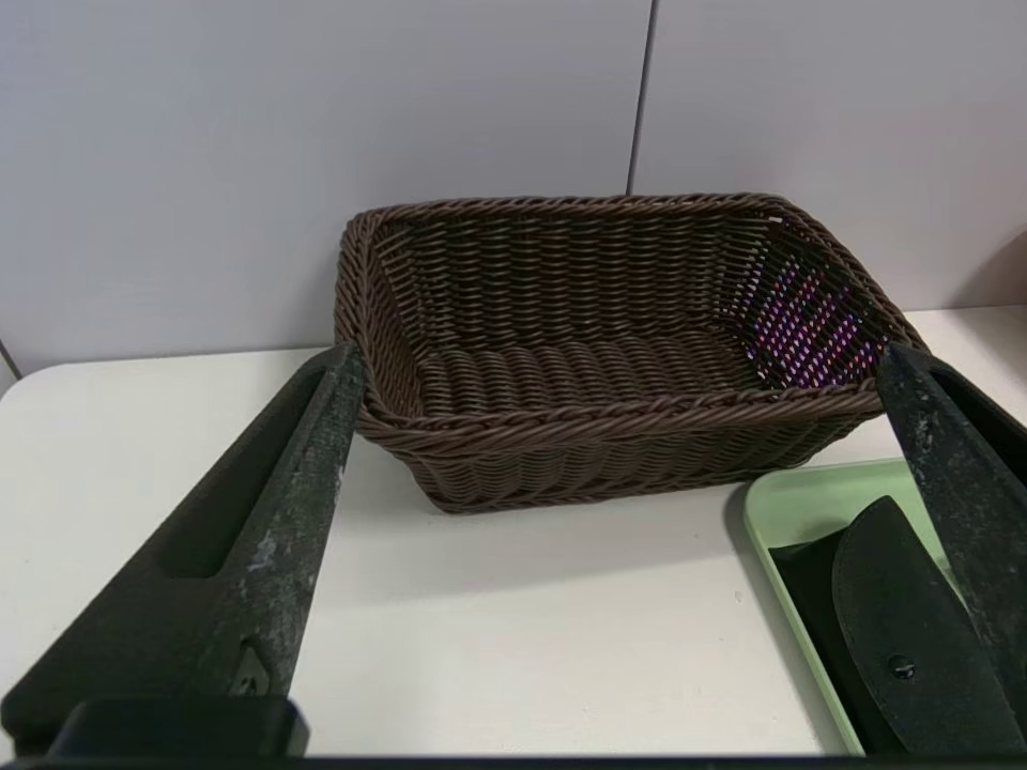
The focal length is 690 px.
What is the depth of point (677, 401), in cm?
31.2
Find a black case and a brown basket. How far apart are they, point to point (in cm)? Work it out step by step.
Black case: at (898, 620), depth: about 30.8 cm
Brown basket: at (607, 343), depth: about 48.7 cm
Gap in the image plane: about 17.9 cm
Depth gap = 48.7 - 30.8 = 17.9 cm
Straight-line distance = sqrt(gap in the image plane^2 + depth gap^2) = sqrt(17.9^2 + 17.9^2) = 25.3 cm
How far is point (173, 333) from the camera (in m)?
0.456
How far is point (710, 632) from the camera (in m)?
0.337
